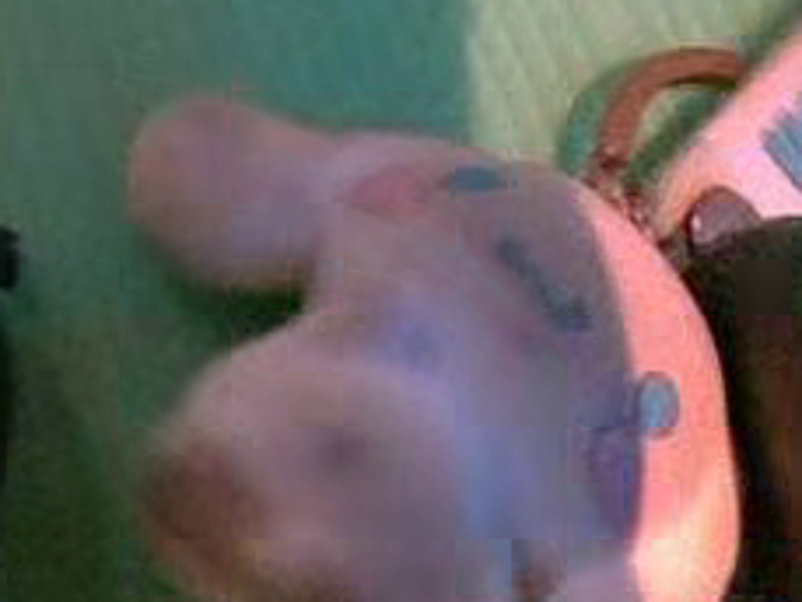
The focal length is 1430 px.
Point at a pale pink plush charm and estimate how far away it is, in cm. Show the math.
Position in the image: (478, 453)
Opposite edges: (148, 479), (733, 479)
Span in pixels = 733 - 148 = 585 px
Physical span ≈ 3.6 cm
Distance = focal length * physical span / span in pixels = 1430 * 3.6 / 585 = 8.8 cm
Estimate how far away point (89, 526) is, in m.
0.103
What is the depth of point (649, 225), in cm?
11.3
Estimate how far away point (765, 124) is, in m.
0.117
